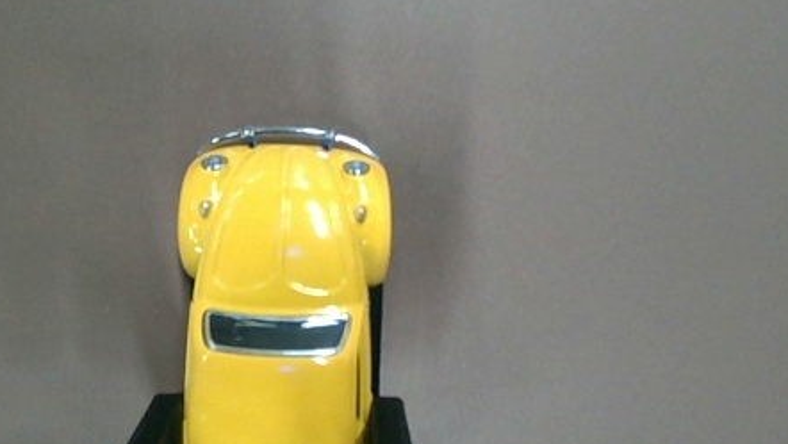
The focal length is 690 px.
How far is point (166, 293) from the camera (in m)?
0.167
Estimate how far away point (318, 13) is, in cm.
16.5
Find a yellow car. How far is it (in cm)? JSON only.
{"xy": [284, 207], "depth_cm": 14.2}
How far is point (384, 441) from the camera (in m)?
0.135
